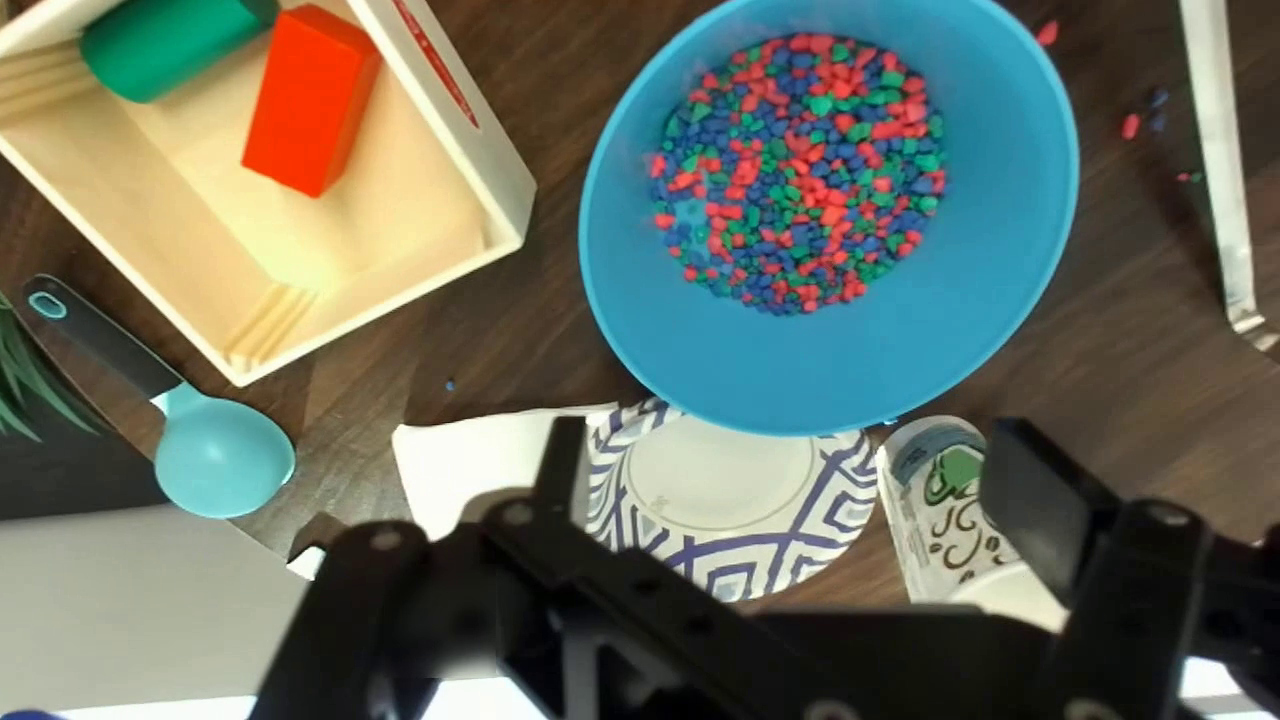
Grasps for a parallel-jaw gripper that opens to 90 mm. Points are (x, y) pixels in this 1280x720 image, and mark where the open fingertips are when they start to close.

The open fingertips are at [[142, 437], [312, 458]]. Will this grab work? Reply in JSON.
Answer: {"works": true}

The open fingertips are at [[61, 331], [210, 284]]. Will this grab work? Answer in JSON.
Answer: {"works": false, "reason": "off_balance"}

